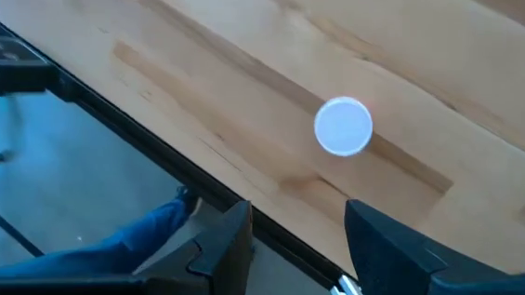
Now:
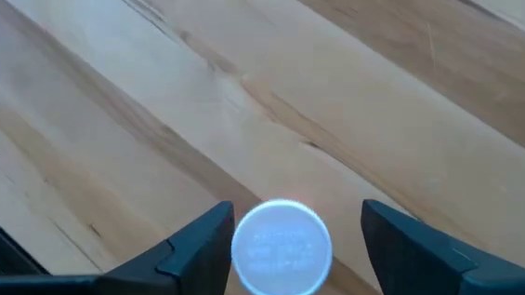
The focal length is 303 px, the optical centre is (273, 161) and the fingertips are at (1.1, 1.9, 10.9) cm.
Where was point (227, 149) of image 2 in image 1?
[301, 69]
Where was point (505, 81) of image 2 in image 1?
out of view
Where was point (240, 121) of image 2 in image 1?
[308, 47]
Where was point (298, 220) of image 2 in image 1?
[350, 111]
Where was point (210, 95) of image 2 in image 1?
[283, 30]
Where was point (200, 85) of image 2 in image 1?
[275, 23]
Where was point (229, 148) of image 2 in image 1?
[302, 69]
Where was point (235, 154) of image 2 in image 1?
[307, 72]
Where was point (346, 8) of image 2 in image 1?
out of view
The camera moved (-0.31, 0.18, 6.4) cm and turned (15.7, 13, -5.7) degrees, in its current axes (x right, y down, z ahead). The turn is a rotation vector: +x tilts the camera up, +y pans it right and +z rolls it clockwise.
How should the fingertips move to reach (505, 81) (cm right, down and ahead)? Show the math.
Match in image 1: out of view, so can't triangulate
Depth by eye ~ 13.6 cm
Right of the camera ~ 10.6 cm
Down from the camera ~ -3.6 cm
Offset = (right, down, depth) - fingertips = (10.6, -3.6, 13.6) - (1.1, 1.9, 10.9) = (9.5, -5.5, 2.7) cm
Would the fingertips close on that exact spot? no
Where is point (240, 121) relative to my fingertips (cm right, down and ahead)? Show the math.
Match in image 1: (308, 47)
Lens distortion: small
Without the rotation = (308, 47) rotated by (-15.7, -13, 5.7) degrees = (245, 136)
Parallax in y = 136 - 121 = 15 px
Pixels from centre = 136 - 161 = -25 px
Depth = (focal length * move down - pixels from centre * move ahead) / parallax = (303 * 0.18 - (-25) * 6.4) / 15 = (54.54 - (-160)) / 15 = 214.54 / 15 = 14.3 cm
Right of the camera = (x - centre x) * depth / focal length = (240 - 273) * 14.3 / 303 = -1.6 cm
Down from the camera = (y - centre y) * depth / focal length = (121 - 161) * 14.3 / 303 = -1.9 cm
Offset = (right, down, depth) - fingertips = (-1.6, -1.9, 14.3) - (1.1, 1.9, 10.9) = (-2.7, -3.8, 3.4) cm
Would the fingertips close on that exact spot? no
